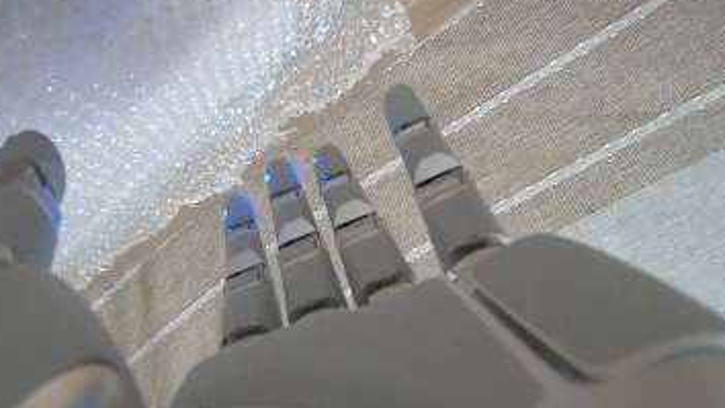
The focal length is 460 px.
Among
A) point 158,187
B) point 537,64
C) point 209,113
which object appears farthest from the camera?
point 537,64

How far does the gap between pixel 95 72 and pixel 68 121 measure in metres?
0.04

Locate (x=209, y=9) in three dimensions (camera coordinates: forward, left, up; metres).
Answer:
(0.210, 0.074, 0.087)

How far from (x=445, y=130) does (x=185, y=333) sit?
1.598 ft

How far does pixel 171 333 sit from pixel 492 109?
566mm

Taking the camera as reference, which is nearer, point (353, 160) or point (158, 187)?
point (158, 187)

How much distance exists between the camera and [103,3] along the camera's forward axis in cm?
15.8

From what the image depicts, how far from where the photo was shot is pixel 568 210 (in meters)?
0.60

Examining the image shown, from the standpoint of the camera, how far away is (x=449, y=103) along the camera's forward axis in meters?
0.60

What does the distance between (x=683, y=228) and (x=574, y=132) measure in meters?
0.15

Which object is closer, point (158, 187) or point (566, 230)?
point (158, 187)

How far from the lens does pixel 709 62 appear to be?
0.57 metres

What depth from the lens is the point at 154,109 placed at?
0.859 ft

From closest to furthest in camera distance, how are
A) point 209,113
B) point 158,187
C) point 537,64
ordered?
point 209,113 → point 158,187 → point 537,64

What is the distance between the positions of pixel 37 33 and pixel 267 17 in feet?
0.43

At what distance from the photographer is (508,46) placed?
23.16 inches

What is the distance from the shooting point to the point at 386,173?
626 mm

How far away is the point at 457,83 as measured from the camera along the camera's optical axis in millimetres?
601

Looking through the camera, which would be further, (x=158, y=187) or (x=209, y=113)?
(x=158, y=187)

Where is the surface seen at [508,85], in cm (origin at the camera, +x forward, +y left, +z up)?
(59.4, -16.8, 13.2)

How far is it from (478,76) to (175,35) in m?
0.45

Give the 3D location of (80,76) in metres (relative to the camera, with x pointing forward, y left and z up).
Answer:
(0.186, 0.128, 0.053)

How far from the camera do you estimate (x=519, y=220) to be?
613 millimetres
